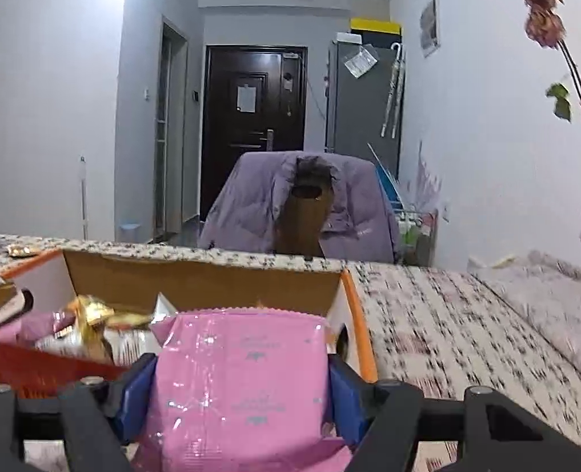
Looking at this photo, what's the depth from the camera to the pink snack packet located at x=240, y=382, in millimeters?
122

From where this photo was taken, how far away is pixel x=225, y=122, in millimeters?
4778

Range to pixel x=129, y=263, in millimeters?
443

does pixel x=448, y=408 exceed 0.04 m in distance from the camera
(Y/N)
Y

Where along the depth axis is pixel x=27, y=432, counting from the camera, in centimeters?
7.2

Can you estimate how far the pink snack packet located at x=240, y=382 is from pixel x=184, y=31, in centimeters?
444.6

